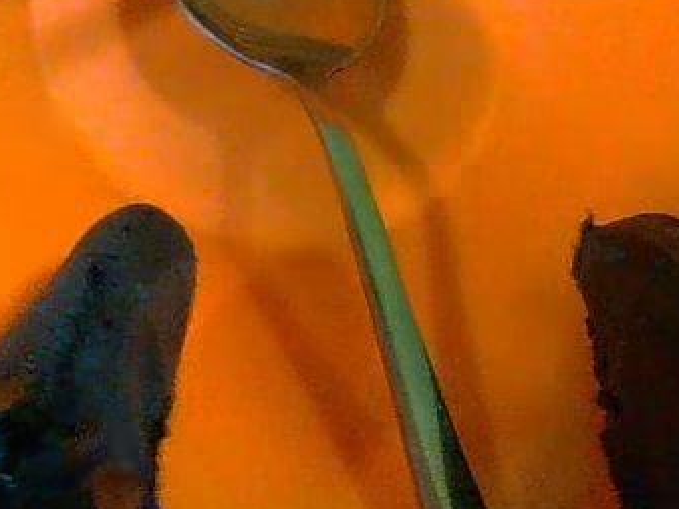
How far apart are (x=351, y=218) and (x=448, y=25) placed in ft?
0.215

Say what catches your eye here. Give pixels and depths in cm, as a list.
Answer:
- spoon [353,198]: 10.8 cm

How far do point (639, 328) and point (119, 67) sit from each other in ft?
0.296

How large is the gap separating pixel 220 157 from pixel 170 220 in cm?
4.2

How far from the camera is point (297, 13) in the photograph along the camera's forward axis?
137mm

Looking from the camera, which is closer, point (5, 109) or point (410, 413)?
point (410, 413)

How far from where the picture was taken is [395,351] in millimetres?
98

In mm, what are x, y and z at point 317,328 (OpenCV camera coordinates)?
(-3, 11, 127)

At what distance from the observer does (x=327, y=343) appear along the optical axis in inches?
4.92

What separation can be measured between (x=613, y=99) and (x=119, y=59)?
0.089 metres

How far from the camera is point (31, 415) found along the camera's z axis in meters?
0.064

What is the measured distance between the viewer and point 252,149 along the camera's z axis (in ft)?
0.453

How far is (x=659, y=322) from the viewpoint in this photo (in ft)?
0.278

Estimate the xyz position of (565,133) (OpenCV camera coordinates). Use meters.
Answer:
(0.042, -0.023, 0.152)

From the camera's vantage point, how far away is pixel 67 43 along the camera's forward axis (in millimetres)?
129

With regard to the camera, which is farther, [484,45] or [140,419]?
[484,45]

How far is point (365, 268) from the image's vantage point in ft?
0.332
